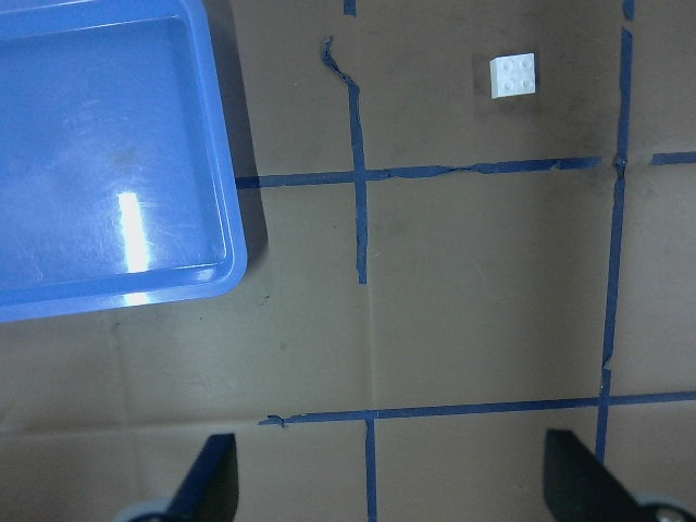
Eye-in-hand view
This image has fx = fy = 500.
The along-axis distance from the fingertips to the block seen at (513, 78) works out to 28.0 cm.
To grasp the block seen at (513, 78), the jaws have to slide right.
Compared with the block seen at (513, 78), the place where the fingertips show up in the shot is lower.
